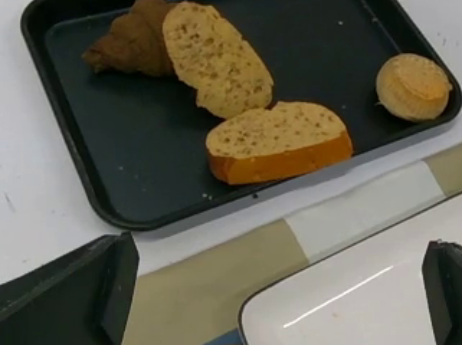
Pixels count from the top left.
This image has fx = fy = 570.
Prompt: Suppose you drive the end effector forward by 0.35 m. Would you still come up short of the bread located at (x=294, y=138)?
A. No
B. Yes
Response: A. No

